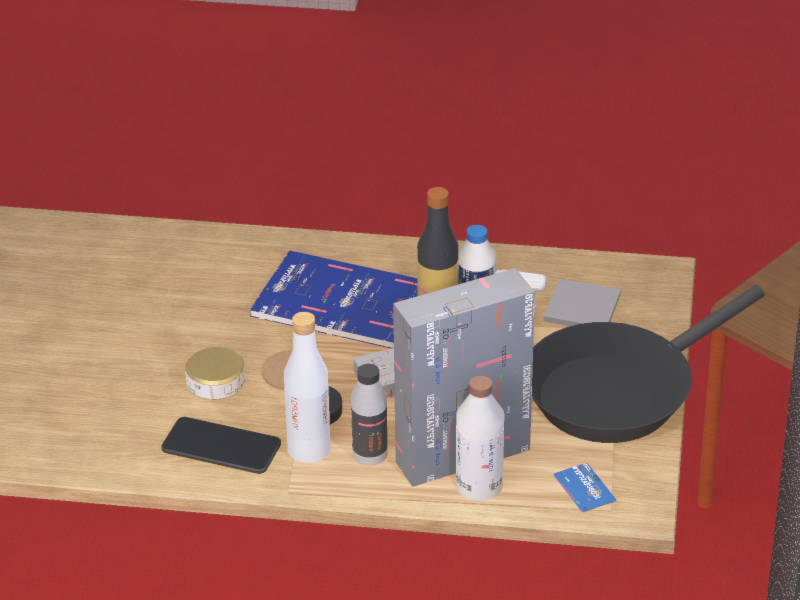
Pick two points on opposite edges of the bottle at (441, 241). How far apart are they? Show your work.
Physical size ≈ 5.6 cm
Opposite edges: (418, 241), (457, 241)
Apparent size = 457 − 418 = 39 px
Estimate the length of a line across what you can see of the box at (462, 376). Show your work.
Physical size ≈ 19.1 cm
Opposite edges: (394, 378), (531, 376)
Apparent size = √((531 − 394)² + (378 − 376)²) = 137 px
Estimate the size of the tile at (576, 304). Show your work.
Physical size ≈ 9.4 cm
Opposite edges: (551, 300), (613, 310)
Apparent size = √((613 − 551)² + (310 − 300)²) = 63 px
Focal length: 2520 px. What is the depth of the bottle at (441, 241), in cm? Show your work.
Depth = focal length × physical size / apparent size = 2520 × 5.6 / 39 = 361.8 cm
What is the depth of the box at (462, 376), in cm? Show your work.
Depth = focal length × physical size / apparent size = 2520 × 19.1 / 137 = 351.3 cm
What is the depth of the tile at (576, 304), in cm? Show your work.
Depth = focal length × physical size / apparent size = 2520 × 9.4 / 63 = 376.0 cm
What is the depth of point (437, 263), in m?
3.64
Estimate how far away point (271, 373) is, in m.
3.64
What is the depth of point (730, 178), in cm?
562.6
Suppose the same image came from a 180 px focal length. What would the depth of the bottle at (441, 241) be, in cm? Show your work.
Depth = focal length × physical size / apparent size = 180 × 5.6 / 39 = 25.8 cm
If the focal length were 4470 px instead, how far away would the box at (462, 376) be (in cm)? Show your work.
Depth = focal length × physical size / apparent size = 4470 × 19.1 / 137 = 623.2 cm
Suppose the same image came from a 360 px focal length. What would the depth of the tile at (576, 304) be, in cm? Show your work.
Depth = focal length × physical size / apparent size = 360 × 9.4 / 63 = 53.7 cm
